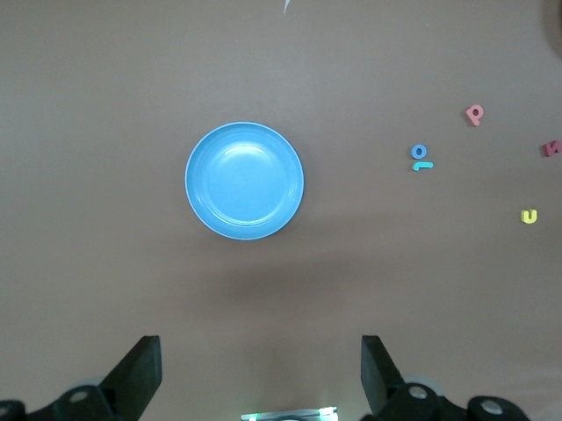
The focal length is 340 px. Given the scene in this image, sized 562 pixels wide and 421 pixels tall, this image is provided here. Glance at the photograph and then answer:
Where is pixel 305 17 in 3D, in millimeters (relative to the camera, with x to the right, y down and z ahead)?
(34, -317, 542)

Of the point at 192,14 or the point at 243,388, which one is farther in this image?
the point at 243,388

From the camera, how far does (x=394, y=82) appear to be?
56.3 cm

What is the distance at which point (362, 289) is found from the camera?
631 mm

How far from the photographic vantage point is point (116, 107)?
564 mm

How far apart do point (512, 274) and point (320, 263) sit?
36.3 cm

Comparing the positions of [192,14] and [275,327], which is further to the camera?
[275,327]

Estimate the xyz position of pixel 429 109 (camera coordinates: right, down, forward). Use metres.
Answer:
(0.247, -0.178, 0.573)

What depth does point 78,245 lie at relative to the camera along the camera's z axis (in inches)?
23.90

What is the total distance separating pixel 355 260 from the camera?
2.034 ft

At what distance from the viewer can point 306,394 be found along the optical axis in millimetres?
671

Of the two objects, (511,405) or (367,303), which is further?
(367,303)

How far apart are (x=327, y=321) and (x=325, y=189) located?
0.25m

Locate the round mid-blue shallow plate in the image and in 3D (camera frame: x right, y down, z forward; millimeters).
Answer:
(245, 181), at (-65, -57, 584)

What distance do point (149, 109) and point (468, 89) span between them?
535 millimetres

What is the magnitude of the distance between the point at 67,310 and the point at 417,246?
0.66 m

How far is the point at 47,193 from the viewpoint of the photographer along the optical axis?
1.932 ft

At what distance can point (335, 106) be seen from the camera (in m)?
0.57
